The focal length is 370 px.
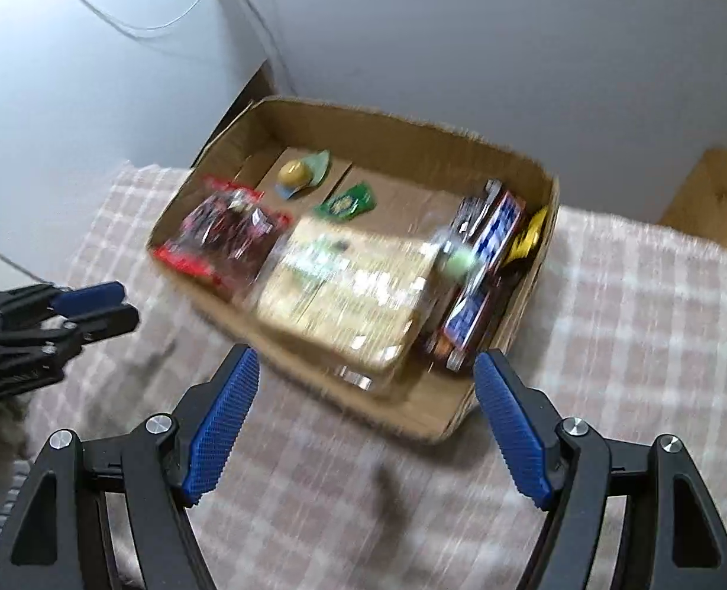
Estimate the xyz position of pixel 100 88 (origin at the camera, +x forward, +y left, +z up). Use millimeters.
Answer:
(352, 374, 278)

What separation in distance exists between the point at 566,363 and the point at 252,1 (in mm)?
759

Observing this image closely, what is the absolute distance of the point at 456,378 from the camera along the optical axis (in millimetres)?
211

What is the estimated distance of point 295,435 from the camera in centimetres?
23.0

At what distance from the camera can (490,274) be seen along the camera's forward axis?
20.0 cm

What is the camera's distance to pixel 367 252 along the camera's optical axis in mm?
218

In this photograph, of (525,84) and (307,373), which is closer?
(307,373)

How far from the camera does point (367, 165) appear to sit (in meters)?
0.282

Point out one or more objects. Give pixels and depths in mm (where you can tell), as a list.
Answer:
- red-edged bag (229, 233): 255 mm
- wooden stand (717, 191)
- yellow sweet (297, 174): 280 mm
- flat tan pack (344, 292): 210 mm

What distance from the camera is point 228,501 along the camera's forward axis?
0.725 feet

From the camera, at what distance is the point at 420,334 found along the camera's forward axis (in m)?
0.217

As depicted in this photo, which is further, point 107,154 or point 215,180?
point 107,154

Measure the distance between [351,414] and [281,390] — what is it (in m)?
0.053

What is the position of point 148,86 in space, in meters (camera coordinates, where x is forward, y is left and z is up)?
(0.426, 0.339, 0.314)

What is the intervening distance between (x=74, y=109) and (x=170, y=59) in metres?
0.197

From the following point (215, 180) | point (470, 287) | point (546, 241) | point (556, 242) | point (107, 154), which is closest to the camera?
point (546, 241)

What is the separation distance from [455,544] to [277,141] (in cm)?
35.1

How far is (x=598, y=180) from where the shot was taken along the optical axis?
67.1 centimetres
